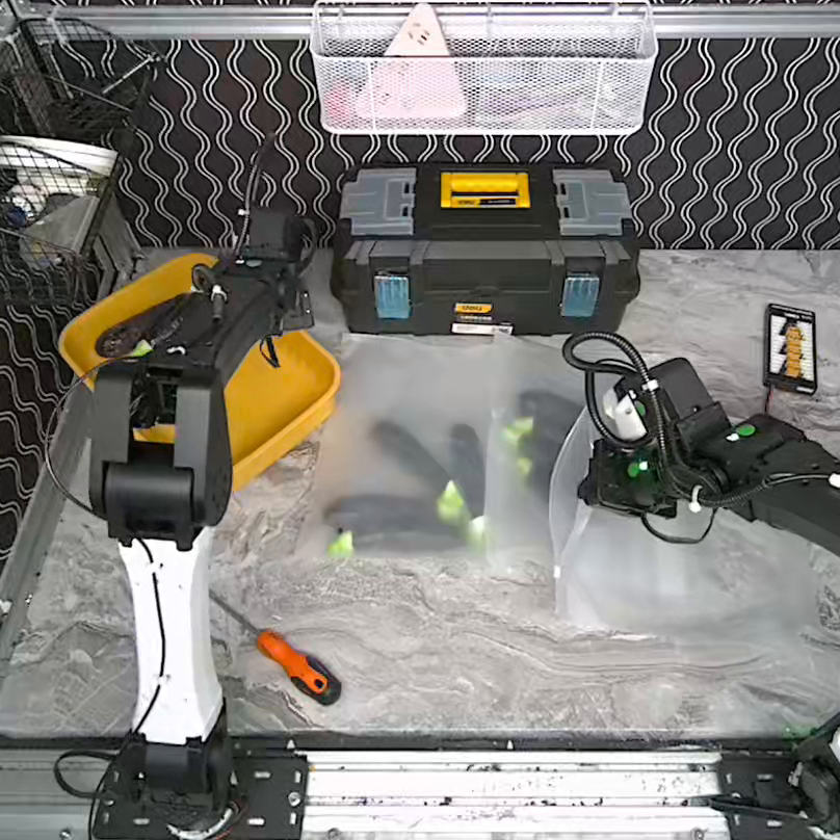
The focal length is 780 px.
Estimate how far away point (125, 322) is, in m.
1.09
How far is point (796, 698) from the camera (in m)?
0.82
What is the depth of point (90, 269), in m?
1.22
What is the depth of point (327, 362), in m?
1.02
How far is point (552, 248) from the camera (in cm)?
99.6
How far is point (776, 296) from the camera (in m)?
1.18
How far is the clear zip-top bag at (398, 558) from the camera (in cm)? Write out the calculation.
True size: about 20.3 cm
Endpoints: (311, 553), (484, 563)
Size in the image = sqrt((484 - 311)^2 + (563 - 553)^2) = 173 px
Distance = focal length * true size / size in the image = 780 * 20.3 / 173 = 91.5 cm
